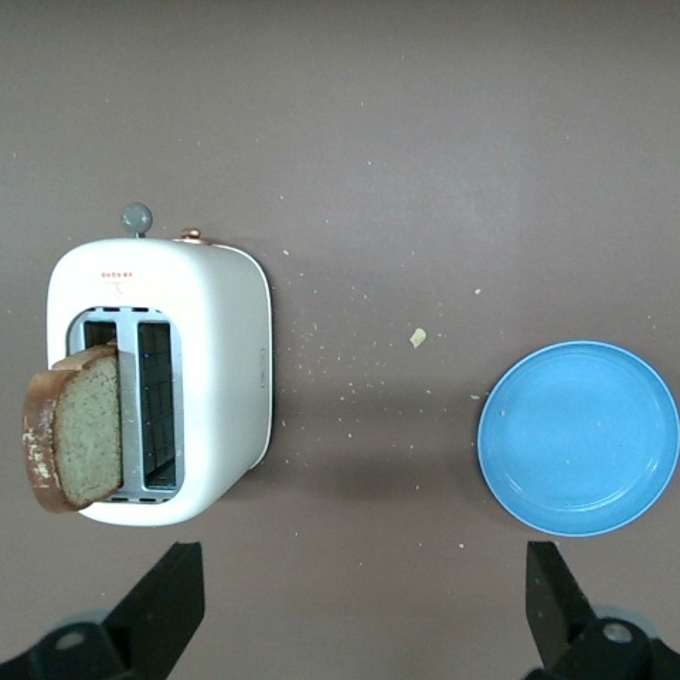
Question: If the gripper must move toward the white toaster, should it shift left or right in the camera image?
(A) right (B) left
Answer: B

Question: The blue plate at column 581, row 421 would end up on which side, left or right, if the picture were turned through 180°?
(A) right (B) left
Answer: B

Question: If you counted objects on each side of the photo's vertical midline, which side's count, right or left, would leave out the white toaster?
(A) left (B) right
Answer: B

